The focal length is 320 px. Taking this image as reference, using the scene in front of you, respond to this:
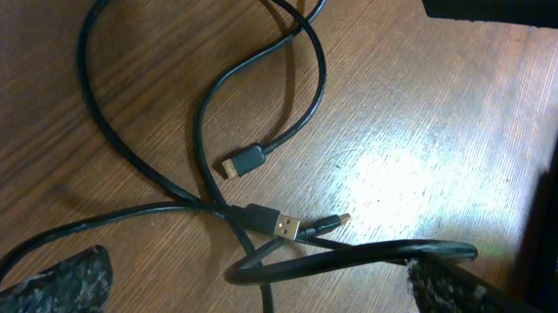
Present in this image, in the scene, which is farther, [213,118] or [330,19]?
[330,19]

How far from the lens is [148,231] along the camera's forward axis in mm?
184

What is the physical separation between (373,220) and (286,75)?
128mm

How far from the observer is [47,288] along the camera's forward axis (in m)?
0.07

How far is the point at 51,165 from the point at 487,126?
35.6 cm

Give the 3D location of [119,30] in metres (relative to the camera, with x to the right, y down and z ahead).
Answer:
(-0.109, -0.086, 0.212)

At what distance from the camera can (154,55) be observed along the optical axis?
215 mm

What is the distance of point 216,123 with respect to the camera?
21.7cm

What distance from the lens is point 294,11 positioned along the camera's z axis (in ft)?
0.82

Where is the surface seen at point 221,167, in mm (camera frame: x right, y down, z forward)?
(-38, 7, 210)

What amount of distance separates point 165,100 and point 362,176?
0.501 feet

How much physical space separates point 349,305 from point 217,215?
0.11 meters

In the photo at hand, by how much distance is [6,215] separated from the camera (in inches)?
6.44

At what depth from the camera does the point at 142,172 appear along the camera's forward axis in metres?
0.19

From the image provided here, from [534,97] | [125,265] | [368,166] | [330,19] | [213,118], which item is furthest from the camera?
[534,97]

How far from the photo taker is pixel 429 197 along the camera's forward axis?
261mm

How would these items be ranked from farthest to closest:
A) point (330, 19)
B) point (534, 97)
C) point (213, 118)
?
point (534, 97), point (330, 19), point (213, 118)

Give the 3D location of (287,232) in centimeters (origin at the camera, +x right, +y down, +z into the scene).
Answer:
(0.5, 4.4, 18.2)

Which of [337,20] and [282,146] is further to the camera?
[337,20]

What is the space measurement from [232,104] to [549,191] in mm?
314

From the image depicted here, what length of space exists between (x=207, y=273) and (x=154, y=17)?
18.0 cm

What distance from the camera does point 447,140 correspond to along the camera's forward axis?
284 millimetres

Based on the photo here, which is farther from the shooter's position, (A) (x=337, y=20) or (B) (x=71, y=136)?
(A) (x=337, y=20)
